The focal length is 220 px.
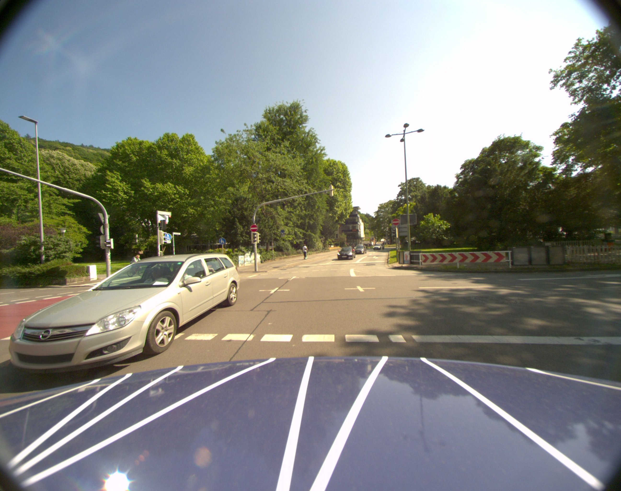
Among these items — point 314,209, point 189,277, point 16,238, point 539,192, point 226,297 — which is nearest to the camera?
point 189,277

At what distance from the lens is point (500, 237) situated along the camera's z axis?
67.2 ft

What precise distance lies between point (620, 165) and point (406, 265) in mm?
15007

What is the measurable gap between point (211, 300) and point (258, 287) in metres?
5.22

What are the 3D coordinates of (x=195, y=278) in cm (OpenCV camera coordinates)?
(-260, 68, 487)

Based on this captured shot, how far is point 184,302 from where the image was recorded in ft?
12.9

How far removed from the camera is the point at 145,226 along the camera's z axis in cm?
5799

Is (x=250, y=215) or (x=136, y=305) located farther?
(x=250, y=215)

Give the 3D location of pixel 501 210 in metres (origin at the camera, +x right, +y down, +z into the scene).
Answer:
(17.59, -3.46, 20.26)

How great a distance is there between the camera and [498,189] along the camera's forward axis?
19.3 meters

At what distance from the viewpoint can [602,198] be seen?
712 inches

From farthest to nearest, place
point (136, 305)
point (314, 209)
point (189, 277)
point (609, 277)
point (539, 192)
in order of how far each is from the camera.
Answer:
point (314, 209) → point (539, 192) → point (609, 277) → point (189, 277) → point (136, 305)

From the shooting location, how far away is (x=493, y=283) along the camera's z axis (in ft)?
26.5

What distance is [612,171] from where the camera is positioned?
14588 mm

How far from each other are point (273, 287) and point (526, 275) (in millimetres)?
11194

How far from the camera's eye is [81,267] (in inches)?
581

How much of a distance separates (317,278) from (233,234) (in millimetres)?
12479

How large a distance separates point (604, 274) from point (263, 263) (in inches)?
917

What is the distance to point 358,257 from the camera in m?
27.4

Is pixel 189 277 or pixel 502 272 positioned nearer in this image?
pixel 189 277

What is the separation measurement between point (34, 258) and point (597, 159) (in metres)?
38.2

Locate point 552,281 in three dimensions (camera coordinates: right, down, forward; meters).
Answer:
(8.95, 1.22, 8.10)

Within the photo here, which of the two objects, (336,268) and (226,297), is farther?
(336,268)
